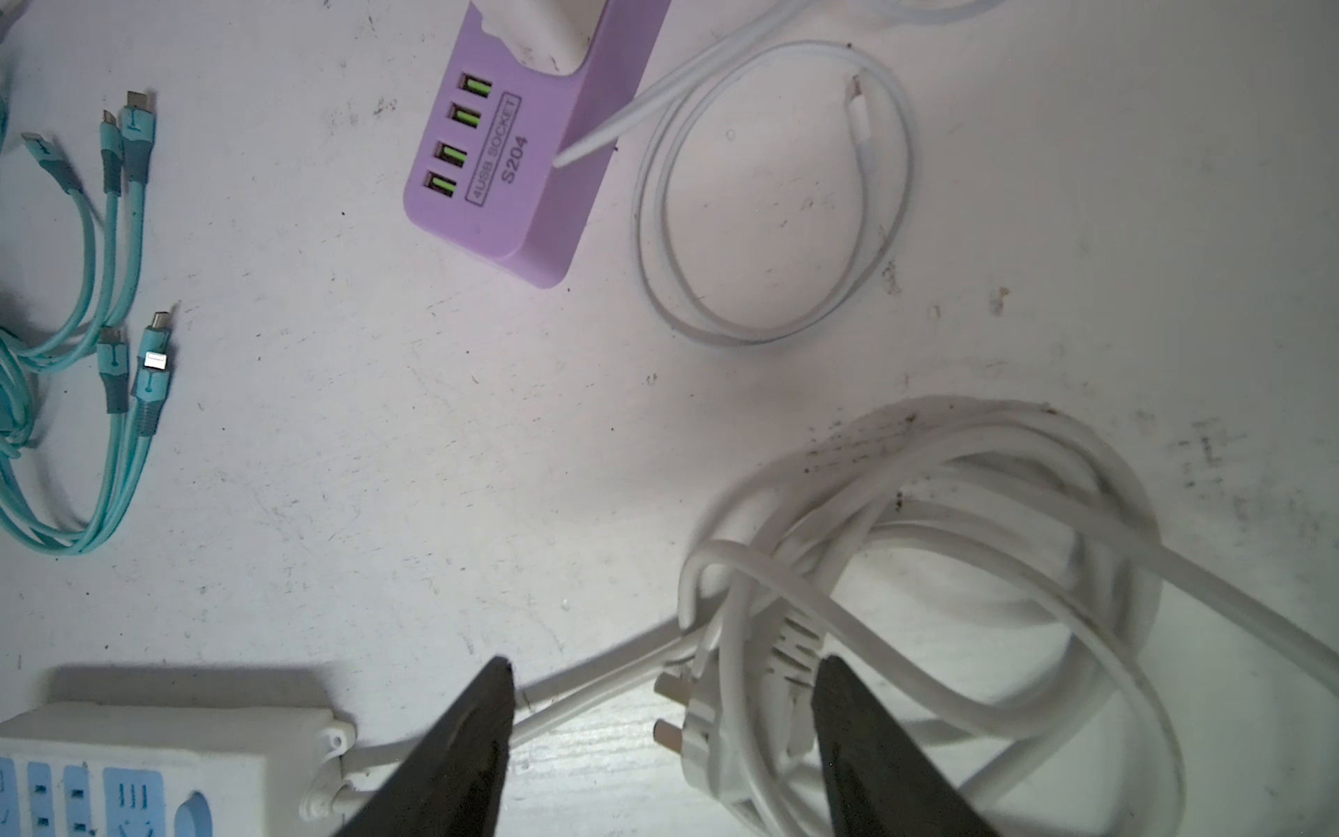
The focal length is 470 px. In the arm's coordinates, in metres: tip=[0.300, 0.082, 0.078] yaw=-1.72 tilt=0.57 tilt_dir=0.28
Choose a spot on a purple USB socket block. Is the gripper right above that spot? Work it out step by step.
Purple USB socket block: at (513, 213)
Going straight down, the gripper lands at: (713, 578)
Gap right in the image ~ -0.057 m
Gap up in the image ~ 0.111 m
Image right, in the arm's axes = (cos(yaw), sin(yaw)) = (cos(-1.72), sin(-1.72)) = (-0.149, -0.989)
Image up, in the arm's axes = (-sin(yaw), cos(yaw)) = (0.989, -0.149)
Move = gap right * image right + gap up * image up = -0.057 * (-0.149, -0.989) + 0.111 * (0.989, -0.149) = (0.118, 0.040) m
Target = tip + move = (0.300, 0.082) + (0.118, 0.040) = (0.418, 0.122) m
Length of the move = sqrt(0.118**2 + 0.040**2) = 0.125 m
Lined up (within 0.02 m)? 0.125 >= 0.02, so no
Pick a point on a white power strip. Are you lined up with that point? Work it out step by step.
White power strip: at (118, 771)
Going straight down, the gripper lands at: (713, 578)
Gap right in the image ~ -0.238 m
Gap up in the image ~ -0.080 m
Image right, in the arm's axes = (cos(yaw), sin(yaw)) = (cos(-1.72), sin(-1.72)) = (-0.149, -0.989)
Image up, in the arm's axes = (-sin(yaw), cos(yaw)) = (0.989, -0.149)
Move = gap right * image right + gap up * image up = -0.238 * (-0.149, -0.989) + (-0.080) * (0.989, -0.149) = (-0.044, 0.247) m
Target = tip + move = (0.300, 0.082) + (-0.044, 0.247) = (0.256, 0.329) m
Length of the move = sqrt((-0.044)**2 + 0.247**2) = 0.251 m
Lined up (within 0.02 m)? 0.251 >= 0.02, so no
